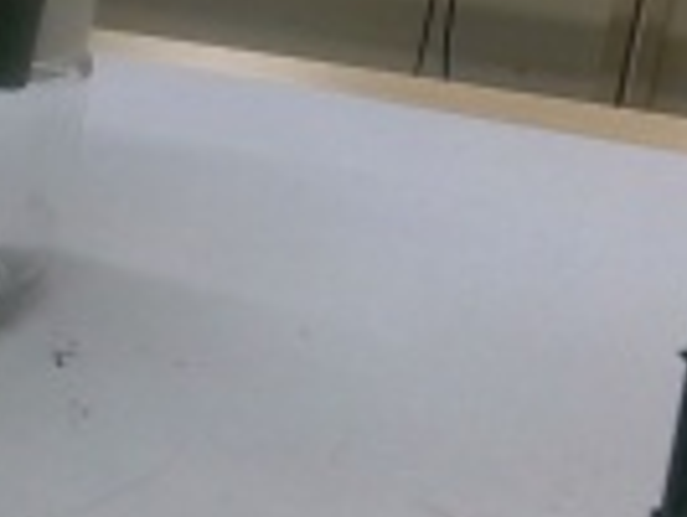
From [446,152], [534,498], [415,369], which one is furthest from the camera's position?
[446,152]

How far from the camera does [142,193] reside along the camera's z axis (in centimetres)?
36.3

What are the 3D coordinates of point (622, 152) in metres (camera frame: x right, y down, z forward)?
(0.094, -0.037, 0.430)

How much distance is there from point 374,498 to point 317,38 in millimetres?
1448

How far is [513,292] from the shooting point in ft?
1.067

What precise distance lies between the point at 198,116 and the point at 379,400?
19.5 centimetres

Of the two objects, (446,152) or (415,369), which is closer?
(415,369)

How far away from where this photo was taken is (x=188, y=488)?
233 millimetres

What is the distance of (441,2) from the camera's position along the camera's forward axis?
155.9cm

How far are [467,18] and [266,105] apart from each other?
117.5 cm

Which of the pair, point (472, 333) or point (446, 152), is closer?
point (472, 333)

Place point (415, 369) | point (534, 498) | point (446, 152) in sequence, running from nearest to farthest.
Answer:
point (534, 498)
point (415, 369)
point (446, 152)

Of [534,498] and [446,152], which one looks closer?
[534,498]

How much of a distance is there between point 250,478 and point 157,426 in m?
0.026

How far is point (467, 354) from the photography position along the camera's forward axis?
29.4 centimetres

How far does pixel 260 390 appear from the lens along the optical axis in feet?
0.879

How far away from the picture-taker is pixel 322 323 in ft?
0.982

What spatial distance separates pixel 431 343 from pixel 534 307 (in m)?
0.037

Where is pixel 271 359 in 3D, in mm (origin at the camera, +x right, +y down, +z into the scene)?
(-18, 25, 281)

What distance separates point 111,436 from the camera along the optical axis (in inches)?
9.67

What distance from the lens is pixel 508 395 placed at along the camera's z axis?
0.279 m

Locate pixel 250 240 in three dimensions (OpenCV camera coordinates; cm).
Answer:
(-2.8, -0.5, 33.9)

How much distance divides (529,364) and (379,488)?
67 mm
